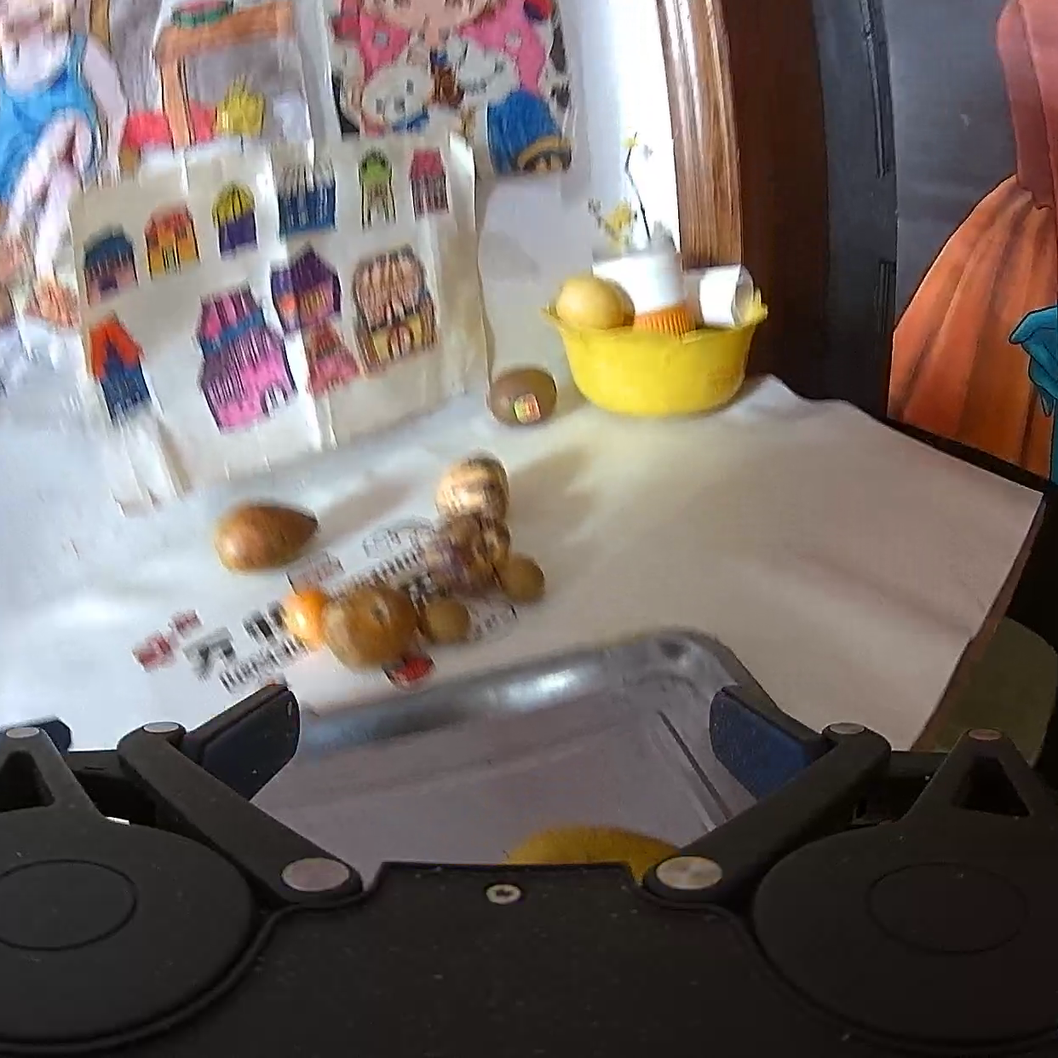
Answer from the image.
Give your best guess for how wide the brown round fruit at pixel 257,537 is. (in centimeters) About 4.4 centimeters, judging by the image.
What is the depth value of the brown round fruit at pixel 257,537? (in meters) Around 0.414 meters.
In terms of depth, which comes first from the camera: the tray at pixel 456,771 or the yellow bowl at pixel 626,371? The tray is nearer.
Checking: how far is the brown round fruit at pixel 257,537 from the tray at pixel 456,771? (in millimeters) Looks like 226 millimeters.
